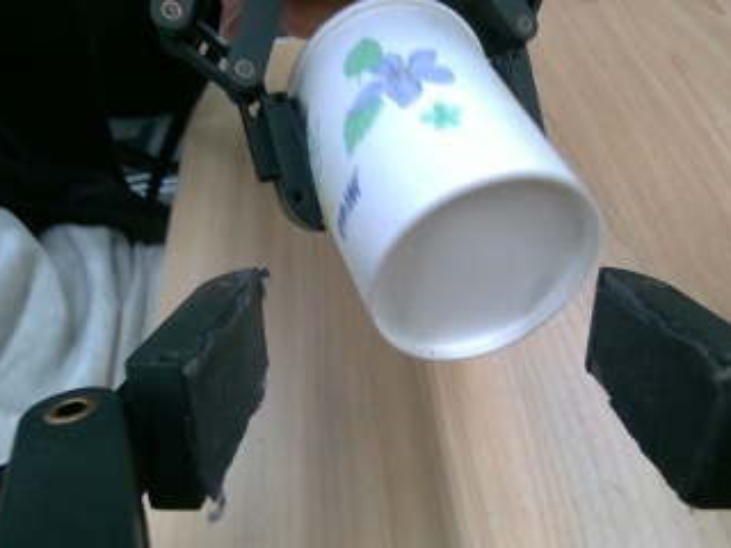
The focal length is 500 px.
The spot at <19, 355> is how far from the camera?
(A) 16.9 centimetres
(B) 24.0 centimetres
B
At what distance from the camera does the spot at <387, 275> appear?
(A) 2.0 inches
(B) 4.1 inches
B
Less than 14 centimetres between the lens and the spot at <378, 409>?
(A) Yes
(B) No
B
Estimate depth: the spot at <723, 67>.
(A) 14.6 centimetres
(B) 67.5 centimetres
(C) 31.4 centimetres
C
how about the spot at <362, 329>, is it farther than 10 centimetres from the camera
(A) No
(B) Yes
B
